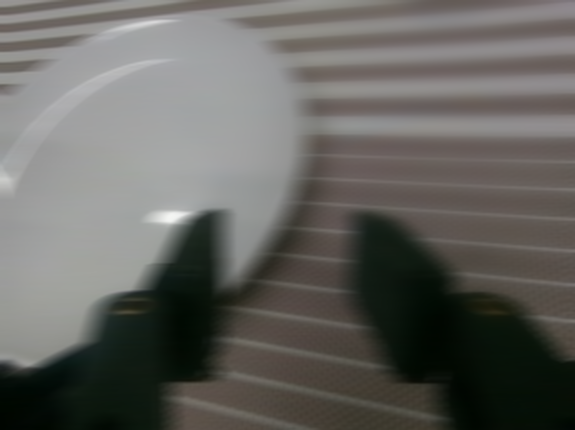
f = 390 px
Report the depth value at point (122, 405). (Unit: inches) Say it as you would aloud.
Two inches.
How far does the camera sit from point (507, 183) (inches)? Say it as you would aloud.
Six inches.
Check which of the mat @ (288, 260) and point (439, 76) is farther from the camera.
Point (439, 76).
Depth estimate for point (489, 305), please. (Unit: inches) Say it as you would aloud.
Three inches.
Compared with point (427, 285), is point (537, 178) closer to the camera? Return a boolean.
False
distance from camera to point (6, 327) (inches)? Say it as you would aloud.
Six inches.
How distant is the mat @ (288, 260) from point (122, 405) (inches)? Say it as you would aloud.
Five inches.
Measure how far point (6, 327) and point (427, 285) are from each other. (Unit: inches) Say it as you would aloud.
Seven inches.
